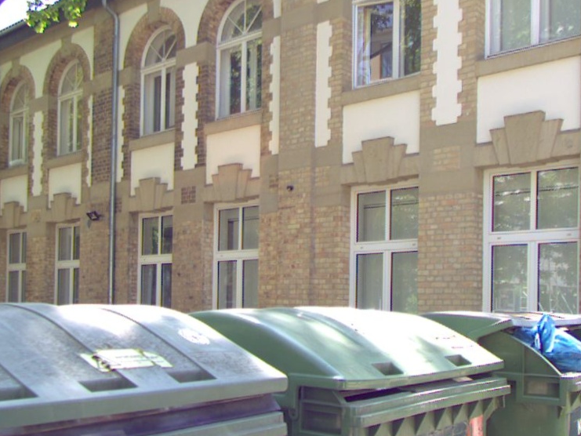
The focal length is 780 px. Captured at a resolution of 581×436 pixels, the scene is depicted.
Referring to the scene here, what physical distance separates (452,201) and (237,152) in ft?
13.4

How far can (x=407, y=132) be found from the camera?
11.3 m

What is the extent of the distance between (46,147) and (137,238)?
3615 mm

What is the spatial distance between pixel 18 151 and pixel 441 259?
1199 cm

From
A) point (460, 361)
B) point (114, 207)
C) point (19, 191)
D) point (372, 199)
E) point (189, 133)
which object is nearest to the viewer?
point (460, 361)

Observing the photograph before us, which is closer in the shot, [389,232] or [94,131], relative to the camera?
[389,232]

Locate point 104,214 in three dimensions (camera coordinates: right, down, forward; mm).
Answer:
(-3703, -83, 15233)

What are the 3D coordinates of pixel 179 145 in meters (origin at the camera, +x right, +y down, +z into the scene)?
(-2.03, -1.27, 14.18)

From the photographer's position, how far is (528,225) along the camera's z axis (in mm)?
10859

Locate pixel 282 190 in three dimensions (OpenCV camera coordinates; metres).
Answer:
(-0.14, -0.42, 12.41)

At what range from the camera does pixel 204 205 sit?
13.7 metres

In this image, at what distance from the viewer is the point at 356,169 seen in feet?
38.5

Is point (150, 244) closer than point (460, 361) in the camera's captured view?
No

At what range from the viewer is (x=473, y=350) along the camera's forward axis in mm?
3092

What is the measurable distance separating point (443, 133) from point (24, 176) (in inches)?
414

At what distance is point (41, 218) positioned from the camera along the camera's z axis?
55.3 ft

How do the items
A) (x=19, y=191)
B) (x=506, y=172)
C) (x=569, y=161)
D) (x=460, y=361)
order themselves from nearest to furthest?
(x=460, y=361), (x=569, y=161), (x=506, y=172), (x=19, y=191)

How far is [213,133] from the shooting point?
45.1 ft

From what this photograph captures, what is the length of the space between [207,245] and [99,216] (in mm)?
2903

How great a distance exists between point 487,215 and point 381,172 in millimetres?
1571

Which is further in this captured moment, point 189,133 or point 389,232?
point 189,133

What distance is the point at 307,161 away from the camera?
12.2 meters

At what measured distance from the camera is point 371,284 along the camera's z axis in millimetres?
12268
